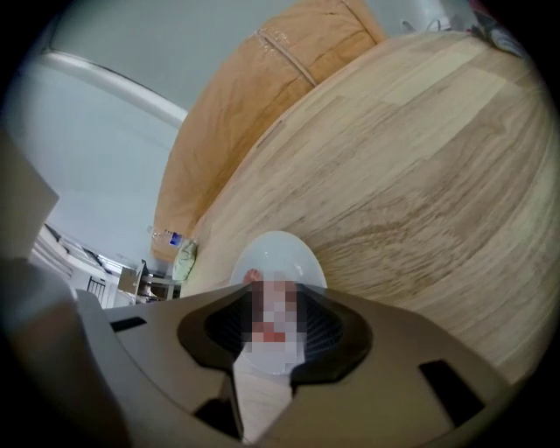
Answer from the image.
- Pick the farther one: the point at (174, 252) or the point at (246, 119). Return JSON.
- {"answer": "point at (174, 252)"}
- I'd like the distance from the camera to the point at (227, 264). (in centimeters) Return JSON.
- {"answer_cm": 25.6}
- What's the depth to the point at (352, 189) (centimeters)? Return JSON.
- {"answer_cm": 12.2}
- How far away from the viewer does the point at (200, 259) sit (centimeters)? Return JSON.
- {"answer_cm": 41.4}
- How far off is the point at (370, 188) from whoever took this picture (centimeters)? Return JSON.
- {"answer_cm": 10.8}
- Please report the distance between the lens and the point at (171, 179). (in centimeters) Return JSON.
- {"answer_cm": 52.3}
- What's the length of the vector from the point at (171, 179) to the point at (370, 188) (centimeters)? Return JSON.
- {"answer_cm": 76.2}
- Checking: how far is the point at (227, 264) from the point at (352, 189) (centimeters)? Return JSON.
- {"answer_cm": 25.6}
